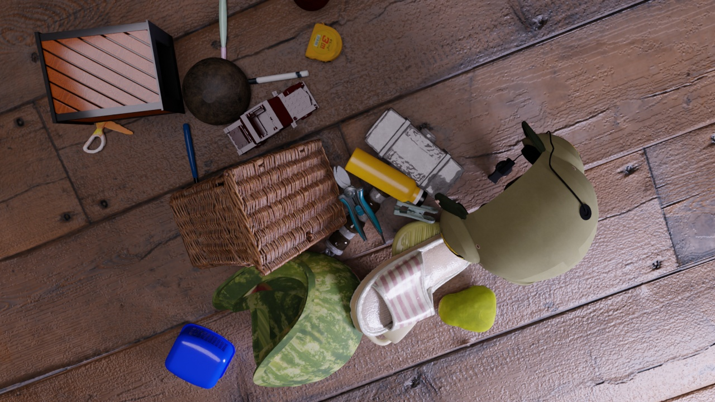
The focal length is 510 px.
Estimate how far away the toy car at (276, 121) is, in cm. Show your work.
Edge pixels: (232, 143), (311, 93)
True span ≈ 16.8 cm
Span in pixels = √((311 - 232)² + (143 - 93)²) = 93 px
Distance = focal length · true span / span in pixels = 510 · 16.8 / 93 = 92.1 cm
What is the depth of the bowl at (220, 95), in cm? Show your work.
Edge pixels: (182, 91), (251, 91)
True span ≈ 12.2 cm
Span in pixels = 251 - 182 = 69 px
Distance = focal length · true span / span in pixels = 510 · 12.2 / 69 = 90.2 cm
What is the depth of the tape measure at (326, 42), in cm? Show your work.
Edge pixels: (331, 27), (320, 61)
True span ≈ 6.5 cm
Span in pixels = √((331 - 320)² + (61 - 27)²) = 36 px
Distance = focal length · true span / span in pixels = 510 · 6.5 / 36 = 92.1 cm
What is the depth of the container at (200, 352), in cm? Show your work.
Edge pixels: (173, 342), (226, 370)
True span ≈ 11.5 cm
Span in pixels = √((226 - 173)² + (370 - 342)²) = 60 px
Distance = focal length · true span / span in pixels = 510 · 11.5 / 60 = 97.8 cm
